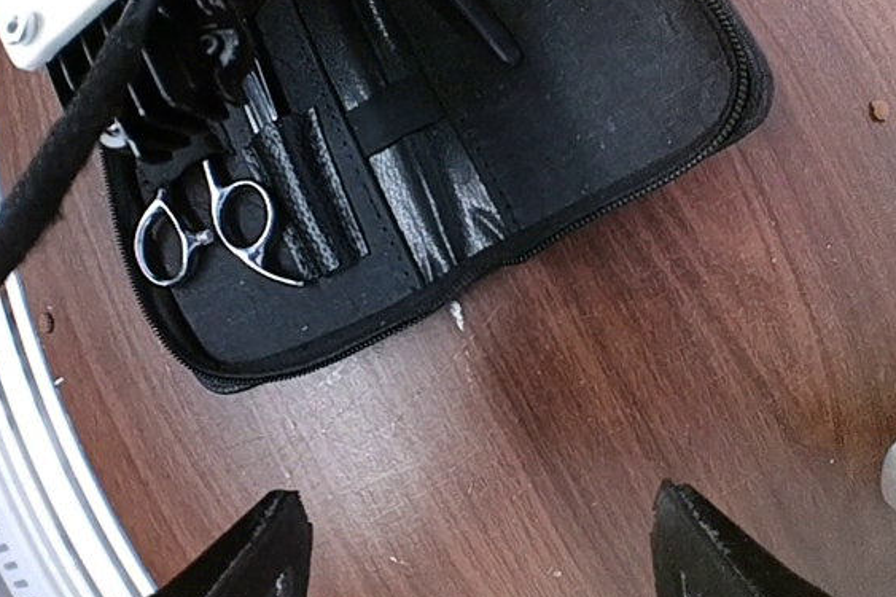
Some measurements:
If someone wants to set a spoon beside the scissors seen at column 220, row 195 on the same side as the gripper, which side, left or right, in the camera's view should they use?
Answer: right
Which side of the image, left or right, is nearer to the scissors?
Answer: left
